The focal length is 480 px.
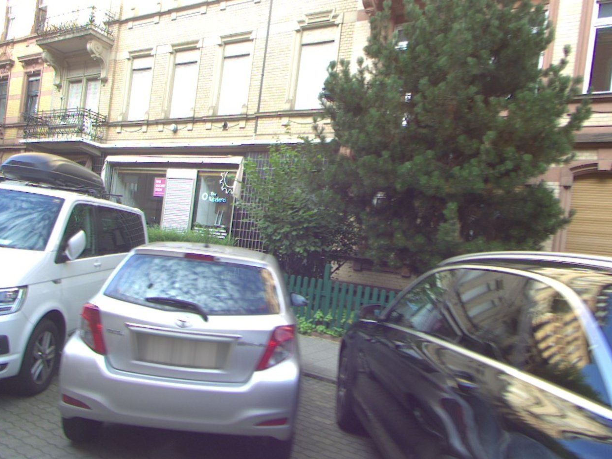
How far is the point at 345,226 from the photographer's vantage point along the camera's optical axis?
1037cm

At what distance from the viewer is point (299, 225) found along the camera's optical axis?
9.41m

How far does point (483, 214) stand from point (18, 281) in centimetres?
715

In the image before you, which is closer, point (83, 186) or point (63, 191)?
point (63, 191)

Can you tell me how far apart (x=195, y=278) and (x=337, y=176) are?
18.0 feet

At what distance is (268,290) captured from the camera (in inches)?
133

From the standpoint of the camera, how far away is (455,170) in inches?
288

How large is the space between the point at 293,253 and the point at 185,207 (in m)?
6.68

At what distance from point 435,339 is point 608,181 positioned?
30.9 feet

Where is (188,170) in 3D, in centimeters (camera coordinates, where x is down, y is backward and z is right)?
(-179, -1544, -375)

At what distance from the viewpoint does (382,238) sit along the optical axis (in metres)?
8.80

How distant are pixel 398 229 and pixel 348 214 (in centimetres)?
113

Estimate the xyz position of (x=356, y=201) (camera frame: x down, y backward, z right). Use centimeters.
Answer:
(-50, -903, 92)

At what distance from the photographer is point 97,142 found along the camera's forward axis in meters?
17.6

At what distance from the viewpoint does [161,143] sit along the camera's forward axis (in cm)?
1581

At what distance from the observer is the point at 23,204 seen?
6.69 meters

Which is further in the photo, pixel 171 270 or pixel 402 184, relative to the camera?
pixel 402 184

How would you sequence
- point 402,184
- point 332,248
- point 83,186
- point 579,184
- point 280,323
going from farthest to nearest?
point 579,184, point 332,248, point 402,184, point 83,186, point 280,323

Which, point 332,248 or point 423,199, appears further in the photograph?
point 332,248

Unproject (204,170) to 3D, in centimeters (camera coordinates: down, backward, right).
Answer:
(-178, -1518, -318)

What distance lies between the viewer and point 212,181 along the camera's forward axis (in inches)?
619

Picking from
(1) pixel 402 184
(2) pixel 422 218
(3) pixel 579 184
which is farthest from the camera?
(3) pixel 579 184

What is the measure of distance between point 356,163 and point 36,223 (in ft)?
16.9
